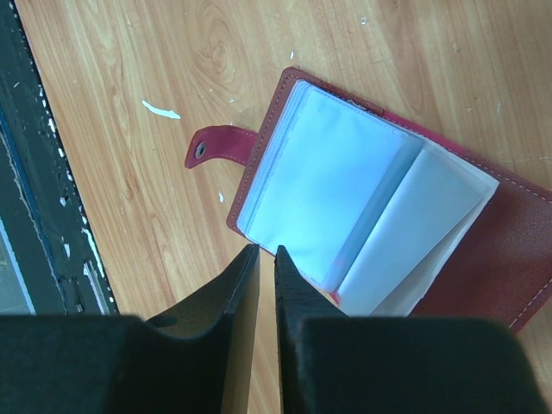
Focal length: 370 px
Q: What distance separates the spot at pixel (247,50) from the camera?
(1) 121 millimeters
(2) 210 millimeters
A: 2
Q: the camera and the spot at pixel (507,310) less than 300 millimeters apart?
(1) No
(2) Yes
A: 2
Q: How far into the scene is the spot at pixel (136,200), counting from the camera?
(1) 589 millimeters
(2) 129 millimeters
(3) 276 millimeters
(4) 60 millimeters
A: 3
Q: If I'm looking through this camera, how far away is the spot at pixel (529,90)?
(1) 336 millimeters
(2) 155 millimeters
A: 2
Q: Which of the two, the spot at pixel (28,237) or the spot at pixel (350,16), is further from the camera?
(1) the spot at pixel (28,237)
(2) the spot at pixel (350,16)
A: 1
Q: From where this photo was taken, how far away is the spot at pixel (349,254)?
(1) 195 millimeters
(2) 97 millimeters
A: 1
